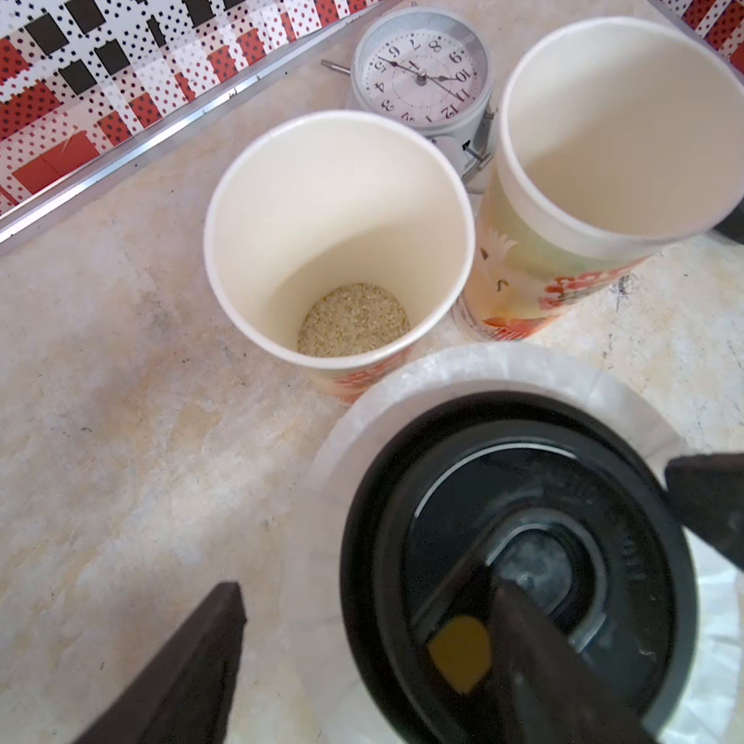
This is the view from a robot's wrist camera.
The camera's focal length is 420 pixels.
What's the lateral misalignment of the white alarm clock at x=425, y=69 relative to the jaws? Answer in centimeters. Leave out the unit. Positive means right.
4.7

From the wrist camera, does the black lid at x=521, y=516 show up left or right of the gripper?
right

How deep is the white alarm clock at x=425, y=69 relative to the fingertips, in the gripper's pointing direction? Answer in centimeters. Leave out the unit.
30.5

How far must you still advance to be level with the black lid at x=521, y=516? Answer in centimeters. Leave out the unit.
1.1

